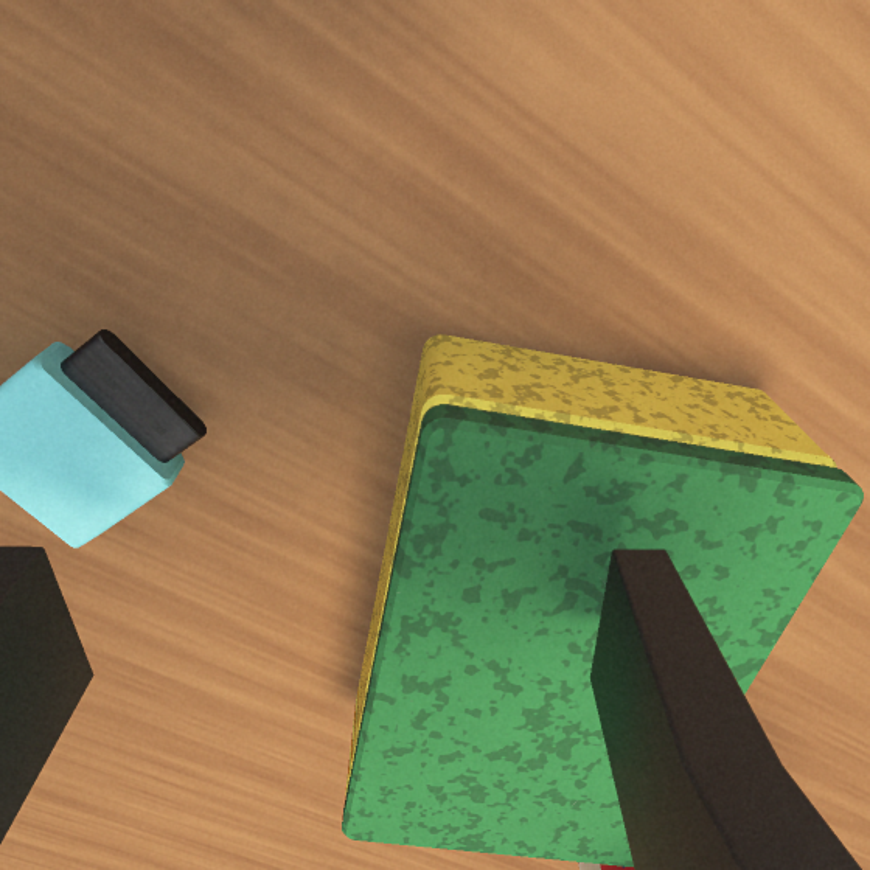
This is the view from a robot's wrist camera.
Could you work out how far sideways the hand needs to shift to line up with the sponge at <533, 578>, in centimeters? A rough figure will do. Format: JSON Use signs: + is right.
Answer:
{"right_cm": 3}
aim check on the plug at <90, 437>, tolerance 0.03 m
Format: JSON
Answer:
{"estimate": false}
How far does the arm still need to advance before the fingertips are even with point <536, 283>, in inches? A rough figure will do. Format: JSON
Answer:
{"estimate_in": 2}
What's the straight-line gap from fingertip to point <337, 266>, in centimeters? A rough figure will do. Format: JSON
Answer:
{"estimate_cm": 6}
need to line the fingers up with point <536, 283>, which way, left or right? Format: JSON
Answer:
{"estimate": "right"}
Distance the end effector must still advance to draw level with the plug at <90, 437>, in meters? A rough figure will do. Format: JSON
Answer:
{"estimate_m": 0.03}
